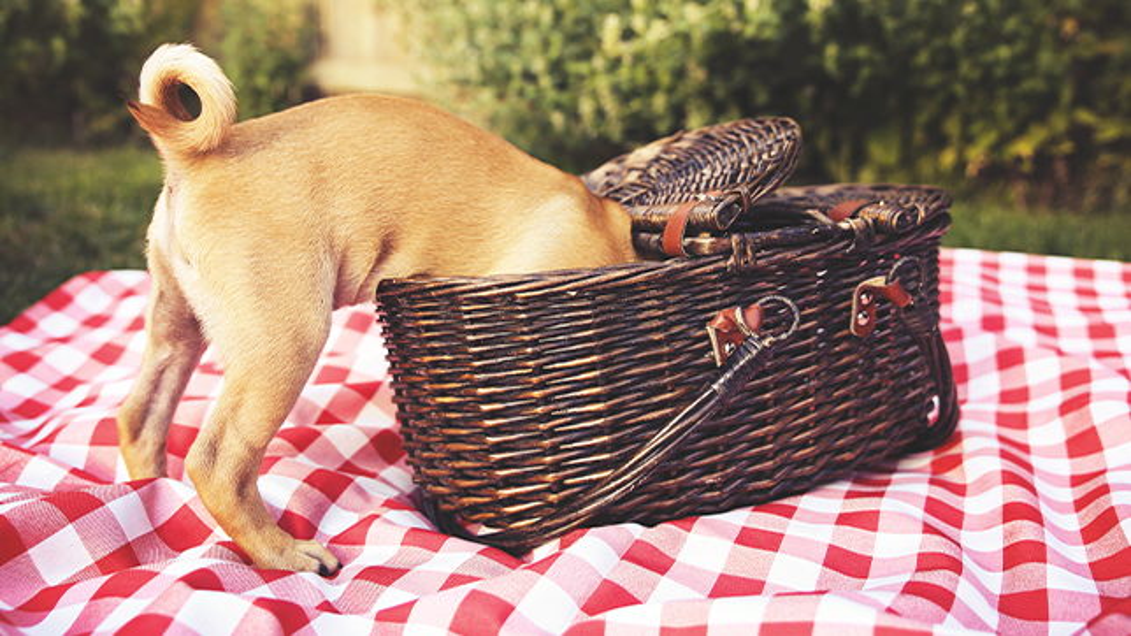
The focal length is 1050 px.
[INFO] depth reading for the wicker picnic basket: 70.8 centimeters
[INFO] measured depth of the tan dog at pixel 313,257: 70.2 centimeters
[INFO] point-to-point distance the wicker picnic basket at pixel 678,352–the tan dog at pixel 313,257: 25.3 centimeters
